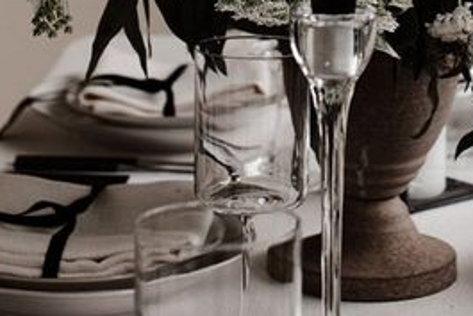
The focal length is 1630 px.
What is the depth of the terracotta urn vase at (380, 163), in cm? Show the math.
Edge pixels: (380, 53), (380, 303)
Actual size ~ 22.1 cm
Size in the image = 303 - 53 = 250 px
Depth = focal length * actual size / size in the image = 1630 * 22.1 / 250 = 144.1 cm
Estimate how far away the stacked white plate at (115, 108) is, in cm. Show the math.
Edge pixels: (37, 99), (195, 99)
Actual size ~ 19.3 cm
Size in the image = 195 - 37 = 158 px
Depth = focal length * actual size / size in the image = 1630 * 19.3 / 158 = 199.1 cm
